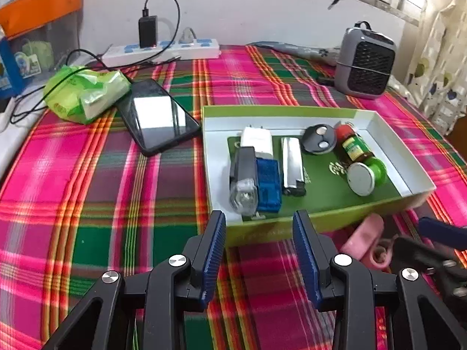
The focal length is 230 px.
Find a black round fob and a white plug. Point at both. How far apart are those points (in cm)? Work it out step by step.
Black round fob: at (319, 138), depth ≈ 25.3 cm
White plug: at (258, 138), depth ≈ 23.1 cm
Offset in the image plane ≈ 7.0 cm
Depth offset = 25.3 - 23.1 = 2.2 cm
Distance = √(offset in the image plane² + depth offset²) = √(7.0² + 2.2²) = 7.3 cm
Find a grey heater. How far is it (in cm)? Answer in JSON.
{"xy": [365, 60], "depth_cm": 34.3}
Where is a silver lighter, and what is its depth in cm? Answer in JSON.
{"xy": [292, 167], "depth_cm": 22.3}
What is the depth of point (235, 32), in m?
0.524
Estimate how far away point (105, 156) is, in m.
0.212
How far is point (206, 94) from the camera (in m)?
0.321
